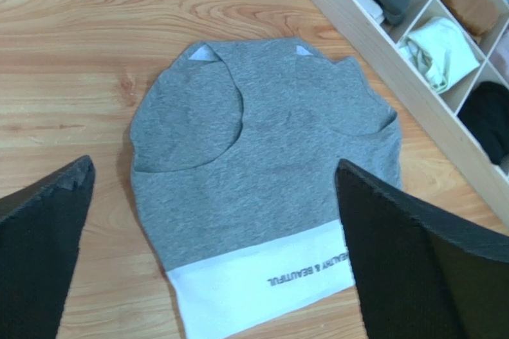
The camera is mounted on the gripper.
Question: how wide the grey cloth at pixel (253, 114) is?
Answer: approx. 21.0 centimetres

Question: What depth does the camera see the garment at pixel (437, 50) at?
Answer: approx. 49.8 centimetres

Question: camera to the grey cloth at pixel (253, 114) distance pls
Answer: approx. 44.3 centimetres

